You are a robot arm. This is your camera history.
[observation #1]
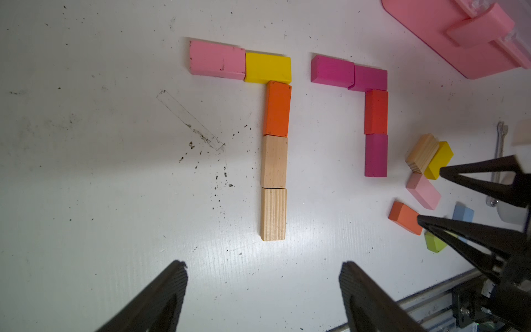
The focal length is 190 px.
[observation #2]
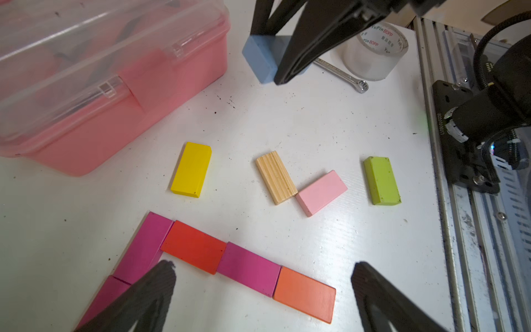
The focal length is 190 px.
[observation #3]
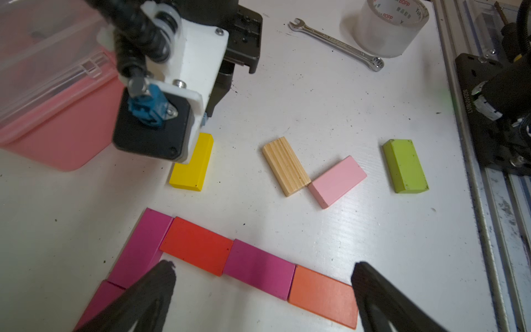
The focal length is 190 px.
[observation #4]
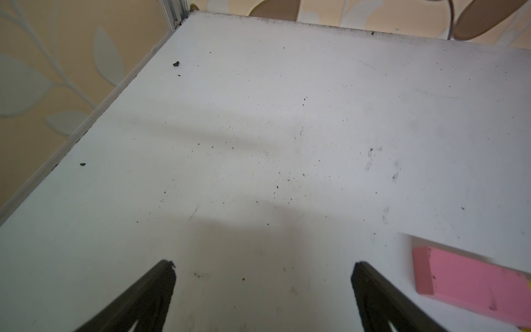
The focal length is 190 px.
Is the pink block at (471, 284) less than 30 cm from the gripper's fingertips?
Yep
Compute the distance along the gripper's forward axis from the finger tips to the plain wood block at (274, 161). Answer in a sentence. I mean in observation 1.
Looking down the gripper's axis, the fingertips are behind the plain wood block at (274, 161) by 14.0 cm.
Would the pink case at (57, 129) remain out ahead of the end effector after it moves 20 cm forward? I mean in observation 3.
Nope
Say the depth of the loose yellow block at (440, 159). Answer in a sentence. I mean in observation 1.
The loose yellow block at (440, 159) has a depth from the camera of 31.0 cm.
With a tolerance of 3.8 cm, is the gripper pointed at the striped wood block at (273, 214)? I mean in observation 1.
Nope
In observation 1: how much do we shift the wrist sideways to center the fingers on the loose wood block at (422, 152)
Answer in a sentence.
Measured left/right from the fingertips, the loose wood block at (422, 152) sits 25.5 cm to the right.
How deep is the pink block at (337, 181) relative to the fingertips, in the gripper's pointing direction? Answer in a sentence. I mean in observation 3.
The forward offset of the pink block at (337, 181) from the gripper's fingertips along the gripper's axis is 10.7 cm.
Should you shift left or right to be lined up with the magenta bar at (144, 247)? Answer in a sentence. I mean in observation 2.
To reach the magenta bar at (144, 247), the hand has to go left.
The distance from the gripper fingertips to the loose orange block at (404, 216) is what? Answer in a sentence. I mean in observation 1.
Distance from the claw tips to the loose orange block at (404, 216) is estimated at 29.4 cm.
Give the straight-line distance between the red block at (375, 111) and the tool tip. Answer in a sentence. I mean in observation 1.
Measured at the fingertips, my distance to the red block at (375, 111) is 26.7 cm.
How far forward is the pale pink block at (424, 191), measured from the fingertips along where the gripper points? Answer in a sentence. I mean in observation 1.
The remaining forward travel before the fingers are even with the pale pink block at (424, 191) is 18.7 cm.
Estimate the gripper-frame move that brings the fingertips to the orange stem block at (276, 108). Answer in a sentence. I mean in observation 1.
Getting the fingertips onto the orange stem block at (276, 108) requires moving 1.5 cm to the right, 4.3 cm up and 16.6 cm forward.
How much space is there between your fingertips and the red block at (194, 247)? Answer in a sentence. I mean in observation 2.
The red block at (194, 247) is located 12.1 cm from the end effector's fingertips.
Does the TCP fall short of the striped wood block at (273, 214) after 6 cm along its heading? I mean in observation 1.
Yep
